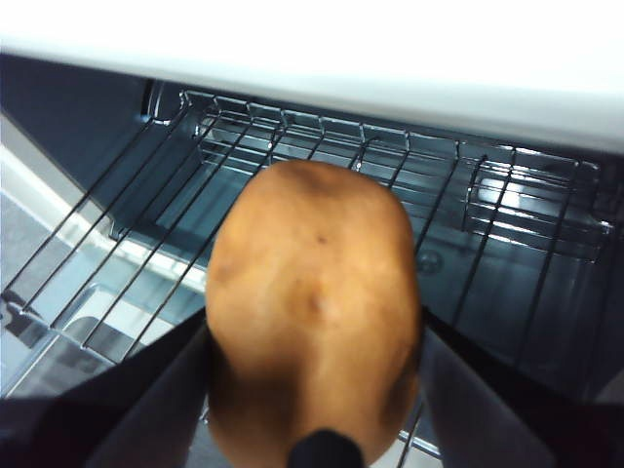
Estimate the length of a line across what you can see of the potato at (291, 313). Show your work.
True span ≈ 5.3 cm
Edges: (207, 316), (419, 310)
Apparent span = √((419 − 207)² + (316 − 310)²) = 212 px
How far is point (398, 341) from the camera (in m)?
0.106
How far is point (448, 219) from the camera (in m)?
0.277
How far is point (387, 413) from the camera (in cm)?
10.7
